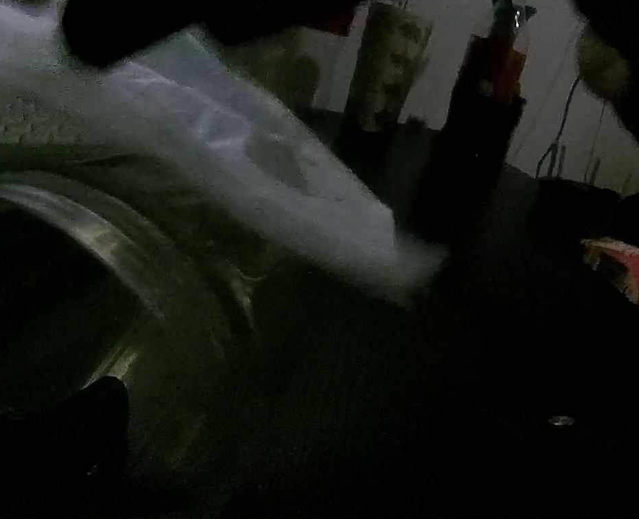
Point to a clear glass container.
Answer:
(79,288)

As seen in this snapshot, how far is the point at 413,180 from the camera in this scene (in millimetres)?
558

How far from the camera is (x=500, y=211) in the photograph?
55.9 centimetres

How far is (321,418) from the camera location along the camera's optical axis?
0.679 ft

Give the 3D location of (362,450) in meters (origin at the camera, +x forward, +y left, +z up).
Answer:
(0.198, -0.018, -0.077)

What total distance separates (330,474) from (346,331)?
96 millimetres

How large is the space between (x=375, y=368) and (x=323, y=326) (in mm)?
36

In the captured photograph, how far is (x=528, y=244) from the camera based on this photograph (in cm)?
48.9

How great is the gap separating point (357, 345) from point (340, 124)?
488mm

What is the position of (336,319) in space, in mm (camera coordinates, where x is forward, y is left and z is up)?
(276, -9, -32)

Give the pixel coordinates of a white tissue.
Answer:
(188,124)

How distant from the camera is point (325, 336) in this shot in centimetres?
25.9

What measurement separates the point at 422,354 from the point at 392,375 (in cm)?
3.0

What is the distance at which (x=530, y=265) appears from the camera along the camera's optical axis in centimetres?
44.0

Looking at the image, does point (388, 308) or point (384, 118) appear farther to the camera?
point (384, 118)

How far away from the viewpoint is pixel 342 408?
0.216m

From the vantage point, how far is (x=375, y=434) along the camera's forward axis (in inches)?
8.19
